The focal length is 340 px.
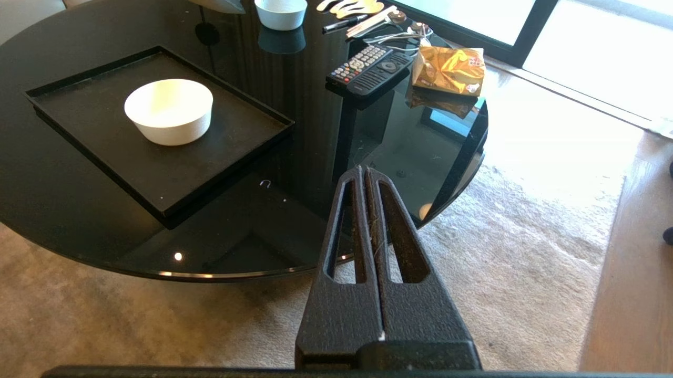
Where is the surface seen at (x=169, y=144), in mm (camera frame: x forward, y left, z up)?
(505, 253, 71)

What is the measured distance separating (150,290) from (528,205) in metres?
1.14

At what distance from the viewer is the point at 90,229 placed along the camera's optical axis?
41.1 centimetres

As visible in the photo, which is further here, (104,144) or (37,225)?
(104,144)

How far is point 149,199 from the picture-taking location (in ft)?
1.45

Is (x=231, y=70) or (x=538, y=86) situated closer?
(x=231, y=70)

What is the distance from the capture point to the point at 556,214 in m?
1.11

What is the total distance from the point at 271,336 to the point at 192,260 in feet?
1.45

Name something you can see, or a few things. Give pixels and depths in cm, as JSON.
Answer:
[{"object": "dish", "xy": [169, 110], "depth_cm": 55.4}, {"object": "remotes", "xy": [371, 67], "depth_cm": 69.4}, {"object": "tray", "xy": [131, 168], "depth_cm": 47.6}]

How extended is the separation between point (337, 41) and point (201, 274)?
2.039ft

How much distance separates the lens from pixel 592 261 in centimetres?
100.1

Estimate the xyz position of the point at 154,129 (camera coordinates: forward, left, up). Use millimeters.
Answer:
(473, 258, 87)

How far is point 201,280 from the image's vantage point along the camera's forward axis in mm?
390

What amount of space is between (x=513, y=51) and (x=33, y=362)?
6.903 ft

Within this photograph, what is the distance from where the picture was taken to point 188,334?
0.75 meters

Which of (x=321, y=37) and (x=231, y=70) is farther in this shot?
(x=321, y=37)

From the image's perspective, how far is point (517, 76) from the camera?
170.7cm

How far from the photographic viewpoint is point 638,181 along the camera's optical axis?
1265 mm
